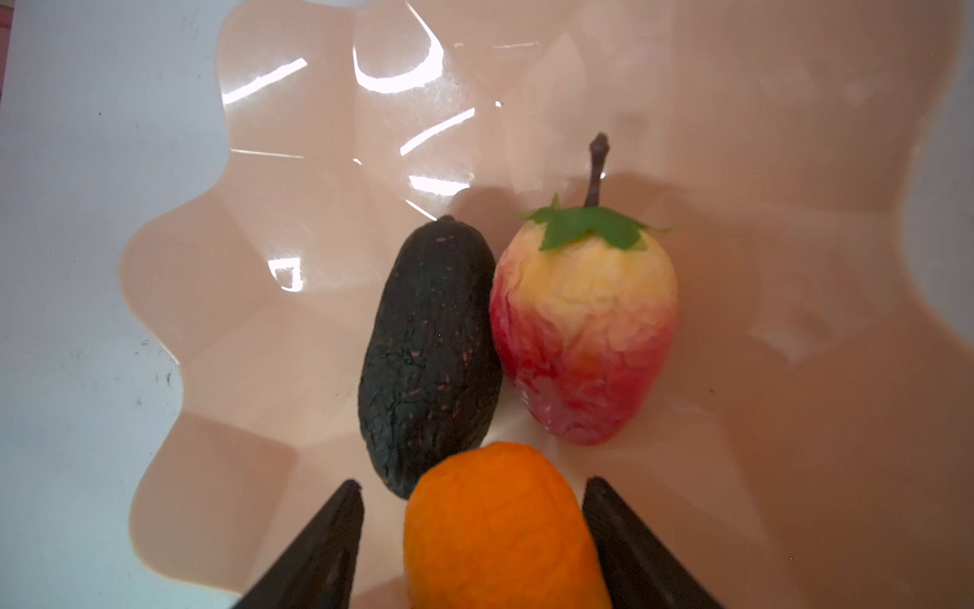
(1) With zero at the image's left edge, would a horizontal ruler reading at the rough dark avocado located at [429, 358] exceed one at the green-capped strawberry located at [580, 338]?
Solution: No.
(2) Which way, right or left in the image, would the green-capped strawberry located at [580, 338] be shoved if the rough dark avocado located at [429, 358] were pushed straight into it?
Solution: Right.
